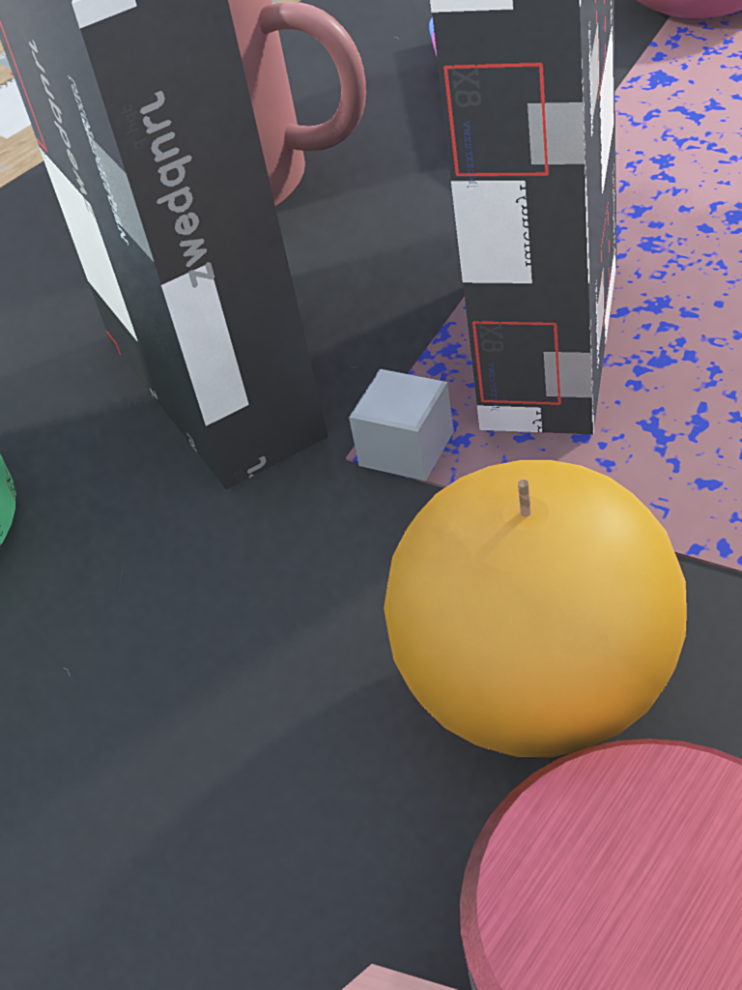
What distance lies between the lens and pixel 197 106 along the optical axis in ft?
1.144

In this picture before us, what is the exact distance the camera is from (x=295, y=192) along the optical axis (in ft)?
1.817

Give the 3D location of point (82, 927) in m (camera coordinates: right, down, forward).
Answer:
(-0.073, 0.109, 0.333)

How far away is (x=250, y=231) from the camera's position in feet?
1.249

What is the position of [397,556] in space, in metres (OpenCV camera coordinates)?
(0.007, 0.015, 0.334)

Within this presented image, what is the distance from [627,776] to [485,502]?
0.236 ft

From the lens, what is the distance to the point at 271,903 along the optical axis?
0.330 m

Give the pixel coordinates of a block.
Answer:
(402,423)

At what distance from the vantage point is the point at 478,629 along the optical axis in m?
0.305

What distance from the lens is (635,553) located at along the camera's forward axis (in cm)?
31.1

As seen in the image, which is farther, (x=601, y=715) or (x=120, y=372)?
(x=120, y=372)

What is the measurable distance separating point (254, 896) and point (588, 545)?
12.2 centimetres

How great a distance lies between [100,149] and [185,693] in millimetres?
154

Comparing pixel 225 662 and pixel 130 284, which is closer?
pixel 225 662

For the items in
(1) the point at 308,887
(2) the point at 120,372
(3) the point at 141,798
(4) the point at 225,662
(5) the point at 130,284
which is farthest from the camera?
(2) the point at 120,372

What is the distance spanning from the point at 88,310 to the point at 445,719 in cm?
26.4

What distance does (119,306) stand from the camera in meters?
0.449

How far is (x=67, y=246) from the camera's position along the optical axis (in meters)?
0.550
